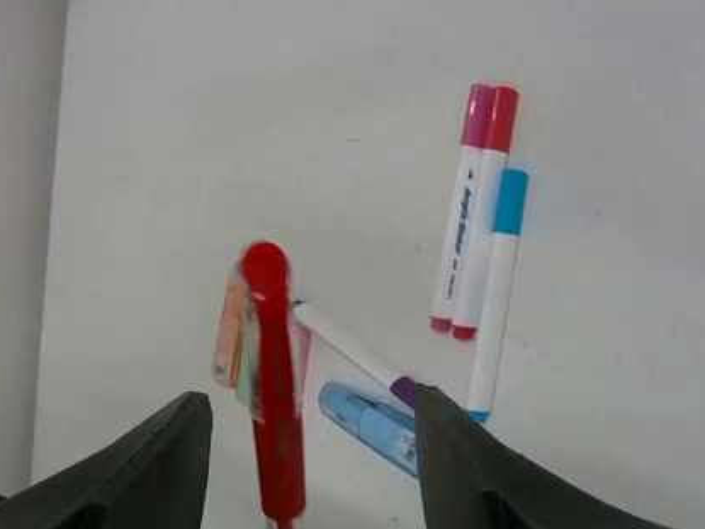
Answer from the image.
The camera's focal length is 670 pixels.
> How far does the spot at pixel 452,466 sit from the spot at pixel 2,344 in cm?
~67.7 centimeters.
> Would you say the spot at pixel 452,466 sits under 5 centimeters away from the camera? Write 1 for yes and 0 for no.
0
> Tell me which of the spot at pixel 600,487 and the spot at pixel 87,223 sits nearer to the lens.
The spot at pixel 600,487.
